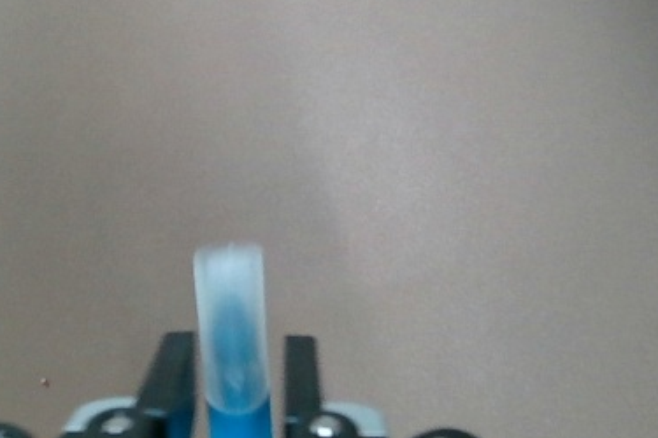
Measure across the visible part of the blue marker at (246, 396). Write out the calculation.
Physical size ≈ 1.3 cm
Edges: (207, 398), (268, 395)
Size in the image = √((268 - 207)² + (398 - 395)²) = 61 px
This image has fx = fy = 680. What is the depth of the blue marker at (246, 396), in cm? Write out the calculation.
Distance from the camera = focal length × physical size / size in the image = 680 × 1.3 / 61 = 14.5 cm
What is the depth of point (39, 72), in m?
0.395
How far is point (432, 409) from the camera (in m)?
0.268
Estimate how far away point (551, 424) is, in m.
0.258
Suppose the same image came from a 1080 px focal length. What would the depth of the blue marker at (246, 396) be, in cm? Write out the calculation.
Distance from the camera = focal length × physical size / size in the image = 1080 × 1.3 / 61 = 23.0 cm
